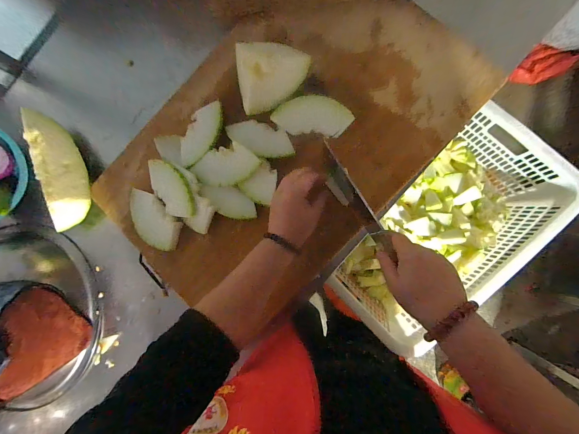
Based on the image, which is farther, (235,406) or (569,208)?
(569,208)

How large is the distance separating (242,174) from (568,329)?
156.9 centimetres

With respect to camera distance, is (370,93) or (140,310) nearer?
(370,93)

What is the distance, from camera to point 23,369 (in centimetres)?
49.1

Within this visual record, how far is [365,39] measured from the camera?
0.484 meters

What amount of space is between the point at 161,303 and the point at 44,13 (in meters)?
0.709

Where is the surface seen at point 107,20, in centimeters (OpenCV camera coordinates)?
(-37.6, -40.8, 56.6)

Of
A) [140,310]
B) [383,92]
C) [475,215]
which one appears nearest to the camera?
[383,92]

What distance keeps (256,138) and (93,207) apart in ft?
1.156

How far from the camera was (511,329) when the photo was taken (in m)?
1.135

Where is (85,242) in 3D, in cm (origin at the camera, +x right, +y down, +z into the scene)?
(-41.5, 5.3, 55.6)

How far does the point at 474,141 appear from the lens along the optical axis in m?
0.721

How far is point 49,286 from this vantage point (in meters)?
0.502

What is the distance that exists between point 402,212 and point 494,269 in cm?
23.3

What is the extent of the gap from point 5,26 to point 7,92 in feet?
0.460

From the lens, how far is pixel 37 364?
0.500 meters

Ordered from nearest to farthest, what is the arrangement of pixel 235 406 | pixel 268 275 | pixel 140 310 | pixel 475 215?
pixel 235 406, pixel 268 275, pixel 140 310, pixel 475 215

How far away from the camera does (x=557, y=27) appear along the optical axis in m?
1.024

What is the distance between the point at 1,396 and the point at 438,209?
0.980m

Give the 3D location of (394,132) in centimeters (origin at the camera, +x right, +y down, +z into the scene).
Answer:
(17.7, -14.3, 46.2)

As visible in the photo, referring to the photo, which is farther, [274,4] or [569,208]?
[569,208]

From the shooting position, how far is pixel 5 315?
1.534 ft

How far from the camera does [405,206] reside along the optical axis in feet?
2.300
